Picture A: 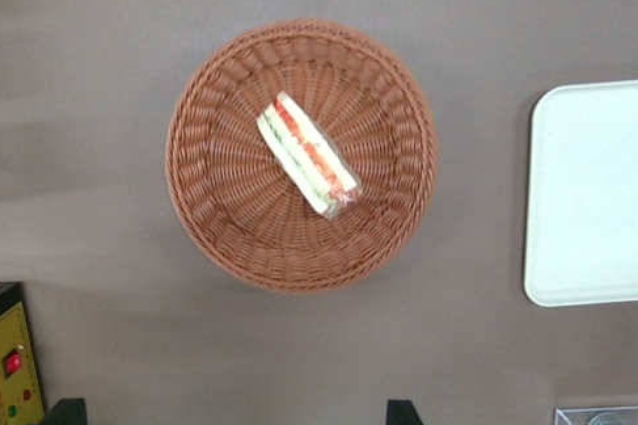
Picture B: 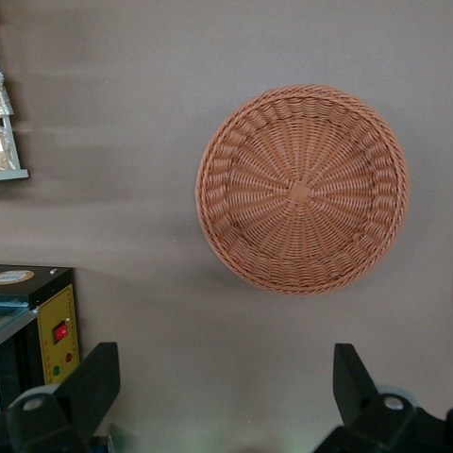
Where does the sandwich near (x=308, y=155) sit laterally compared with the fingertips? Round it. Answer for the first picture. Right 0.04 metres
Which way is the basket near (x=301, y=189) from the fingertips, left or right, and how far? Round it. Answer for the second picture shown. Right 0.08 metres
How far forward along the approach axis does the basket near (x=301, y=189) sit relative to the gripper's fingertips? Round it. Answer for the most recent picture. About 0.40 metres
